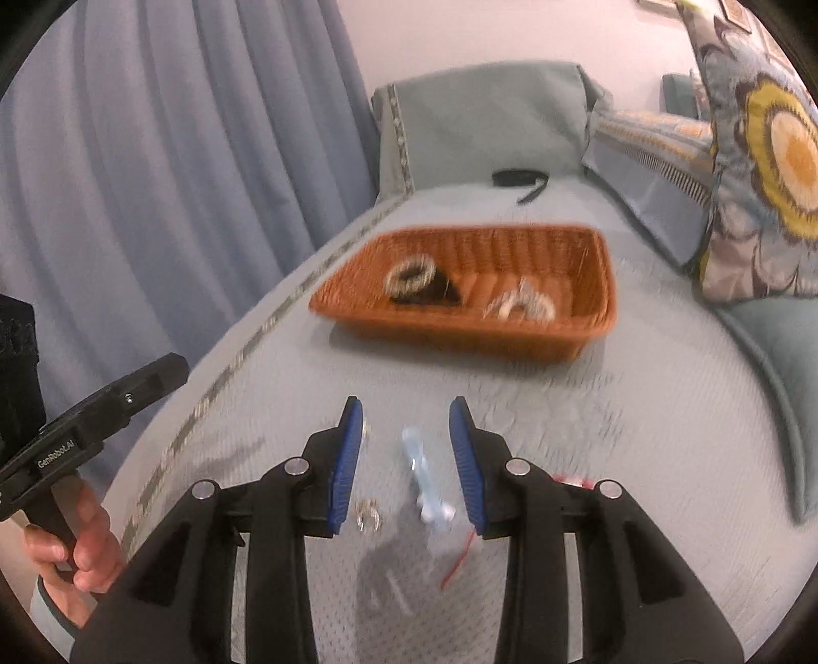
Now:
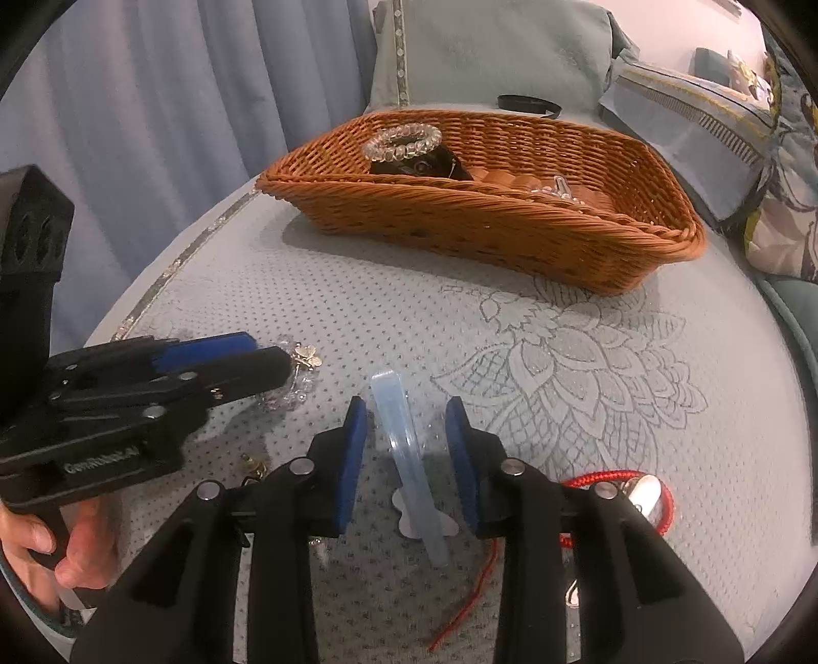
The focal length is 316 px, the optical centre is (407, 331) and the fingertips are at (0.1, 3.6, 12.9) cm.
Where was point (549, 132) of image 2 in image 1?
[520, 237]
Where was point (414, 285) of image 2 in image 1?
[424, 375]
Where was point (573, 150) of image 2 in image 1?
[540, 248]
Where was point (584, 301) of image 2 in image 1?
[541, 372]
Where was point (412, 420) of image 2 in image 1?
[426, 457]
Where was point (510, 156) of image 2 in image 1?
[493, 260]
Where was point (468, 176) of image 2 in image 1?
[457, 295]
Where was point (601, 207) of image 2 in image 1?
[561, 296]
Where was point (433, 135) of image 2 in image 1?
[430, 267]
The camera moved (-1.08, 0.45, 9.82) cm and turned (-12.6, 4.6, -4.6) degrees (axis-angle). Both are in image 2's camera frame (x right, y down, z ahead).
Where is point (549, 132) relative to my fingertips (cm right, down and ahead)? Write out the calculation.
Same point in image 1: (520, 237)
Lens distortion: too large to triangulate
Depth by eye ≈ 21.9 cm
Right of the camera ≈ 12.7 cm
Down from the camera ≈ -17.9 cm
Offset = (right, down, depth) - fingertips = (12.7, -17.9, 21.9) - (0.1, 3.6, 12.9) = (12.6, -21.5, 9.0) cm
If I closed now, would that point be between the fingertips? no
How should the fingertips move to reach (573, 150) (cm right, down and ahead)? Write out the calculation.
Same point in image 1: (540, 248)
Lens distortion: too large to triangulate
Depth by eye ≈ 21.8 cm
Right of the camera ≈ 14.7 cm
Down from the camera ≈ -16.1 cm
Offset = (right, down, depth) - fingertips = (14.7, -16.1, 21.8) - (0.1, 3.6, 12.9) = (14.6, -19.7, 8.9) cm
If I closed now, would that point be between the fingertips? no
